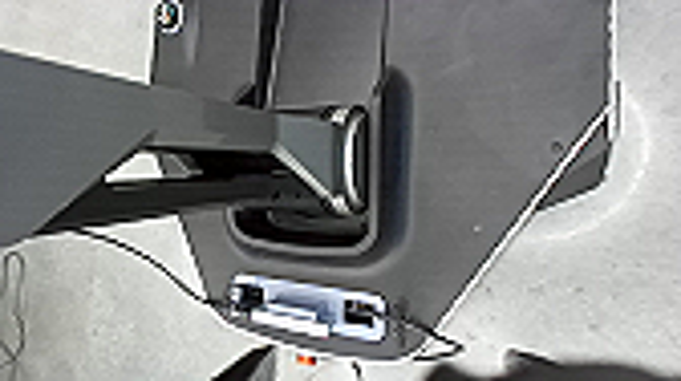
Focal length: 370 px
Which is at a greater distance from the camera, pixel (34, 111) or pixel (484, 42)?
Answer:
pixel (484, 42)
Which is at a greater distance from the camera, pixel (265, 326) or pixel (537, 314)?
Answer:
pixel (537, 314)
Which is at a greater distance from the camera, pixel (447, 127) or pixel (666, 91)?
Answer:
pixel (666, 91)
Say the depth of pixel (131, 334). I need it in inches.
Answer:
about 42.2 inches
